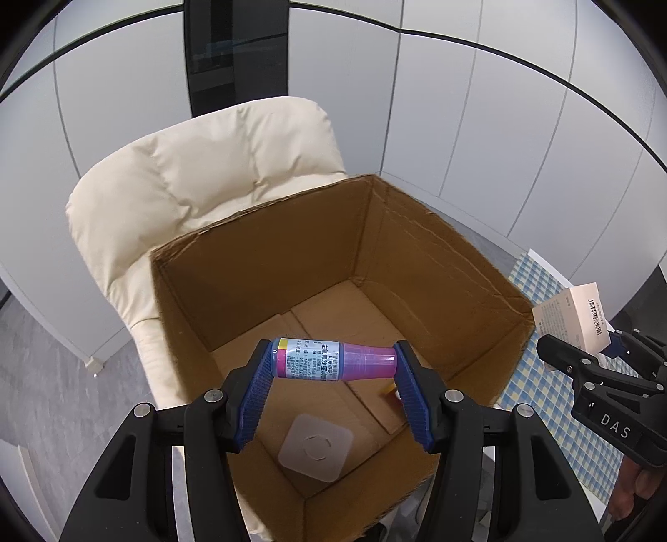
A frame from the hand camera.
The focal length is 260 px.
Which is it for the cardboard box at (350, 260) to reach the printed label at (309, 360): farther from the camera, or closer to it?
closer
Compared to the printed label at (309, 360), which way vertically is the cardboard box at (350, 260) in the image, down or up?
up
